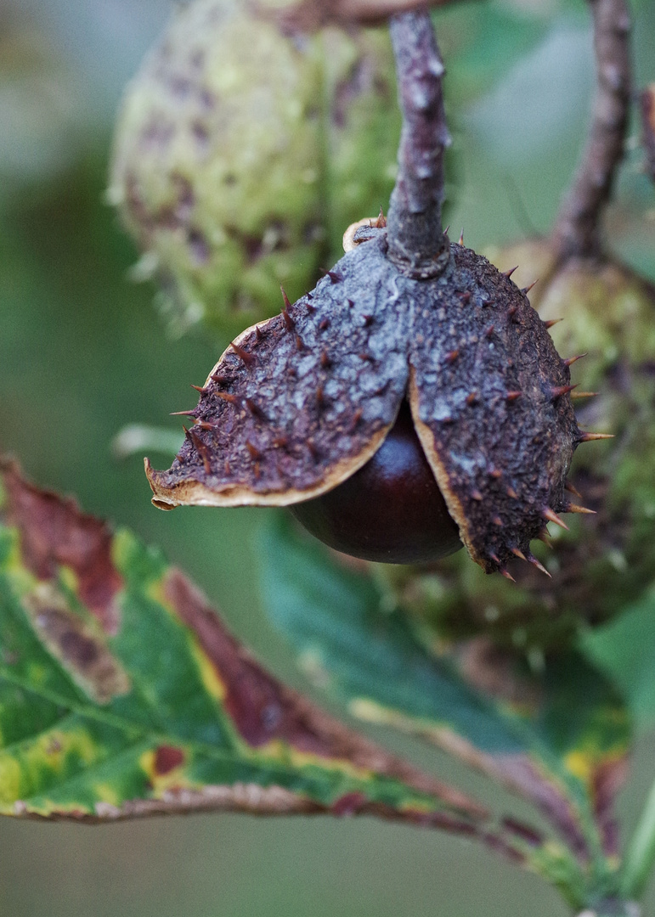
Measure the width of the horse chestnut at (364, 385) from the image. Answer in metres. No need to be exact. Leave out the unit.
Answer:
0.05
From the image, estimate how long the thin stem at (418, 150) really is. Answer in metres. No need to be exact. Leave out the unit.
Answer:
0.04
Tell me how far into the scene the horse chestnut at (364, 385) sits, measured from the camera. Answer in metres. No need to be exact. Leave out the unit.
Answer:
0.22
